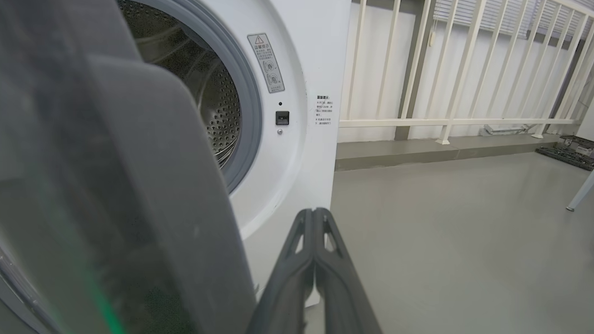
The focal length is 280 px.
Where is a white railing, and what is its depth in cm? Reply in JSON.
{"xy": [516, 105], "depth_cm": 167.0}
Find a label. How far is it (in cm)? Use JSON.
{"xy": [259, 38], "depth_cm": 36.4}
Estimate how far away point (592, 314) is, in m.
0.67
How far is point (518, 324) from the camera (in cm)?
63.7
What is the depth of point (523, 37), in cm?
146.4
